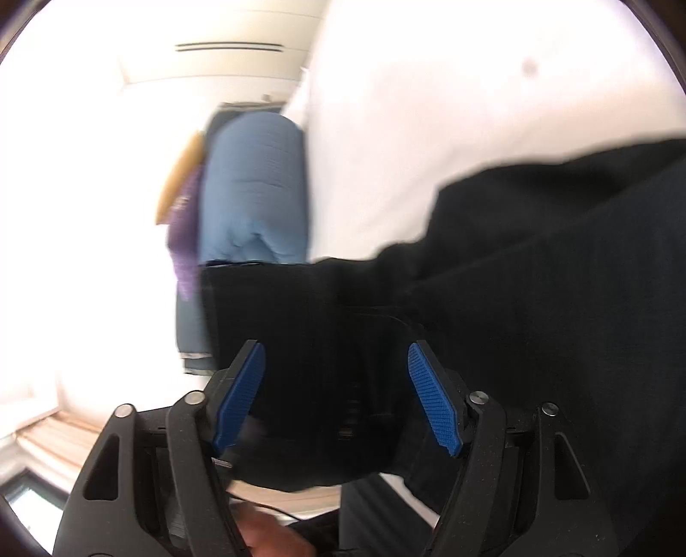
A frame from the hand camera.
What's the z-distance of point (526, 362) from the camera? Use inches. 4.4 inches
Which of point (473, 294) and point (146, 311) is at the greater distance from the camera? point (146, 311)
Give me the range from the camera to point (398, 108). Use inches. 12.0 inches
